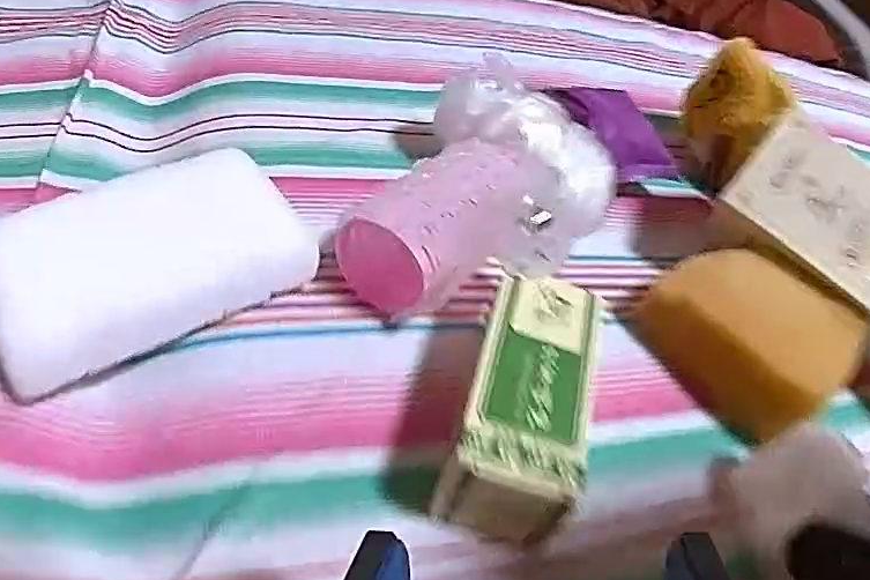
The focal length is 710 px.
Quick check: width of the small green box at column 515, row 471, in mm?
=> Just about 29 mm.
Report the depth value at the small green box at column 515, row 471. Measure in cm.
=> 15.6 cm or so.
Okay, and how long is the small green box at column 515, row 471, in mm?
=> Probably 72 mm.
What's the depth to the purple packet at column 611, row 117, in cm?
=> It's about 27.3 cm away.
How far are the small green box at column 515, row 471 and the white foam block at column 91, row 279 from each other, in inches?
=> About 4.7 in, straight-line.
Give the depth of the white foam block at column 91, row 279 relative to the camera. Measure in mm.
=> It's about 156 mm away.
